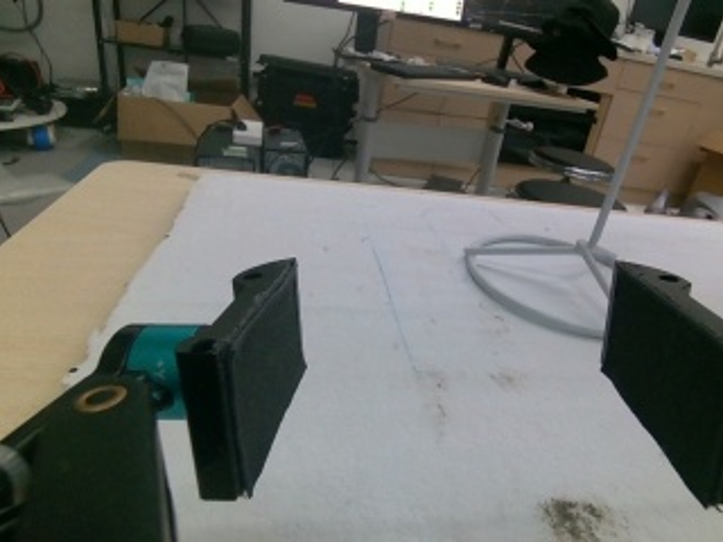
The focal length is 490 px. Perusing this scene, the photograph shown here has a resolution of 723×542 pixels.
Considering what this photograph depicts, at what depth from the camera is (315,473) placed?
0.573ft

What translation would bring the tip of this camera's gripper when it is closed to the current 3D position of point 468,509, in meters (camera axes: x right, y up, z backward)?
(0.017, -0.075, -0.054)

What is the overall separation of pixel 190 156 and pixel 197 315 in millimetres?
2210

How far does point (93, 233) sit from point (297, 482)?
0.262 meters

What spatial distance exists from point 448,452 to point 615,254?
286 millimetres

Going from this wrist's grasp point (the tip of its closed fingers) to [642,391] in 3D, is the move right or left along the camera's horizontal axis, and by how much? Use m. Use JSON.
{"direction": "right", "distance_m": 0.034}

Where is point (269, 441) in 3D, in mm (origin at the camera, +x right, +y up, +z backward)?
(-15, -29, -85)

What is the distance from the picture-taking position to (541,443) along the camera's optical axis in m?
0.196

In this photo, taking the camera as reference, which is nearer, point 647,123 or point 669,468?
point 669,468

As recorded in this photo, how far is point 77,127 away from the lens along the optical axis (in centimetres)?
276.7

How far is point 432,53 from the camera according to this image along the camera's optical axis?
246.0 centimetres

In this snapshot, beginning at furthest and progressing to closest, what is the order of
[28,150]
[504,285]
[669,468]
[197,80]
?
[197,80] → [28,150] → [504,285] → [669,468]

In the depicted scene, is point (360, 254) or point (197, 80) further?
point (197, 80)

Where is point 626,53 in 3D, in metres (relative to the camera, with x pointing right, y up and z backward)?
(1.459, 1.201, -2.557)

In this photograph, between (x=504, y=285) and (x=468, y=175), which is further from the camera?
(x=468, y=175)

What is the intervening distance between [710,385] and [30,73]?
10.508 ft

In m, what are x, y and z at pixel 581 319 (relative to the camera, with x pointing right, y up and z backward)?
(0.134, -0.030, -0.286)

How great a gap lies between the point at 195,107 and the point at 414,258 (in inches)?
88.56

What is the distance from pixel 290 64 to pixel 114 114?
3.241 ft

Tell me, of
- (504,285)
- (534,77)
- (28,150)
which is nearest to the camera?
(504,285)

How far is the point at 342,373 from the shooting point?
0.223 m

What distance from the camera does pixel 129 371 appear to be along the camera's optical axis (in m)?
0.078

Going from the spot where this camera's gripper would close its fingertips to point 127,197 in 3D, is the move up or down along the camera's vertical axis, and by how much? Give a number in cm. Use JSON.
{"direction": "up", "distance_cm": 6.7}

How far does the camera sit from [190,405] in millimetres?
73

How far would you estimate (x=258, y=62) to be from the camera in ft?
8.598

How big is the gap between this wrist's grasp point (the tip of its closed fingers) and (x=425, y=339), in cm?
14.5

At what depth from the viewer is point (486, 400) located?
216 millimetres
